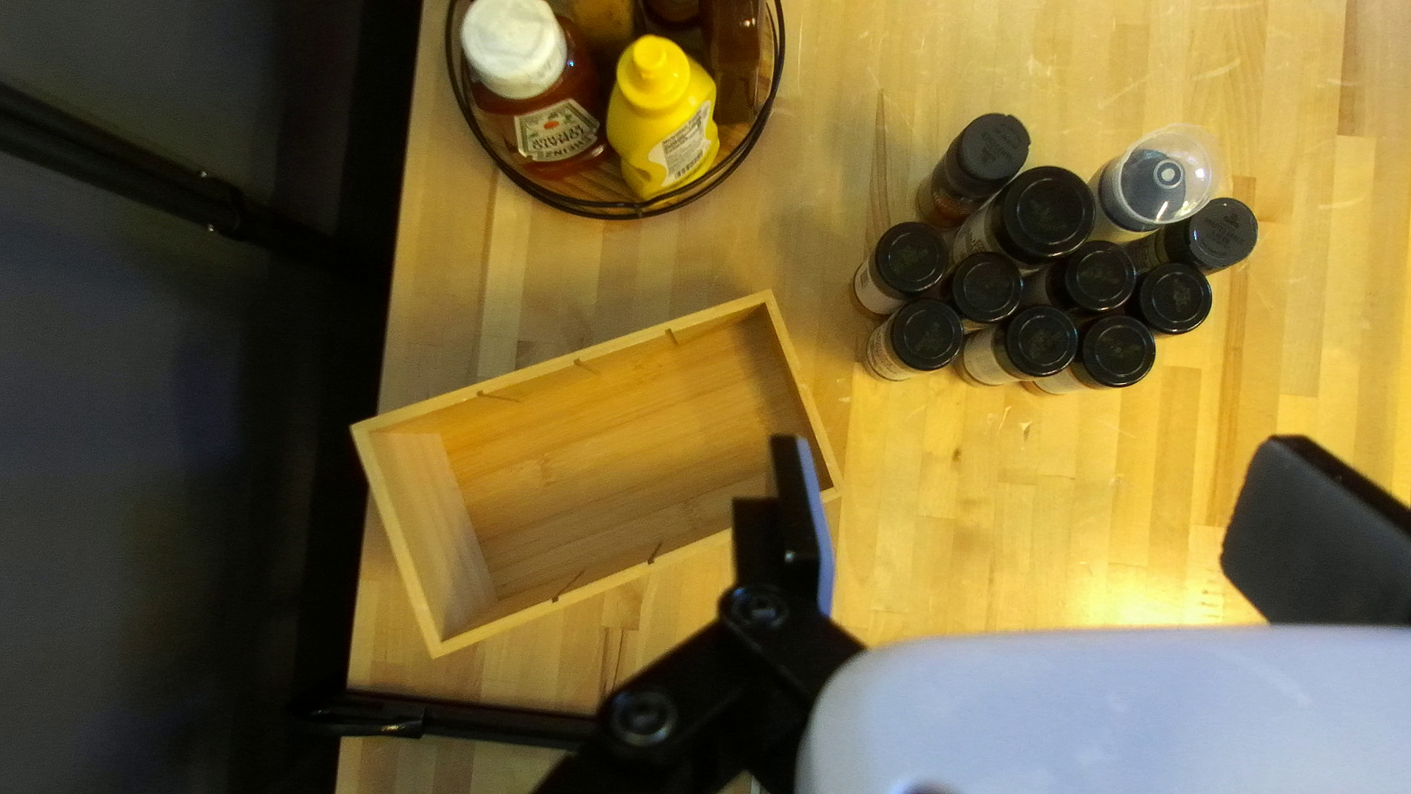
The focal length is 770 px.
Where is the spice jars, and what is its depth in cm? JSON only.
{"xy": [1045, 215], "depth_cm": 44.8}
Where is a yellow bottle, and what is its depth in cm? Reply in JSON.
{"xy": [661, 117], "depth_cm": 43.6}
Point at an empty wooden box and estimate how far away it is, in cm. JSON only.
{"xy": [564, 364], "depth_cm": 48.6}
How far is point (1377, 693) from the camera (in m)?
0.073
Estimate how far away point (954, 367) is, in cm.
57.1
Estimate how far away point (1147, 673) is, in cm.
7.6
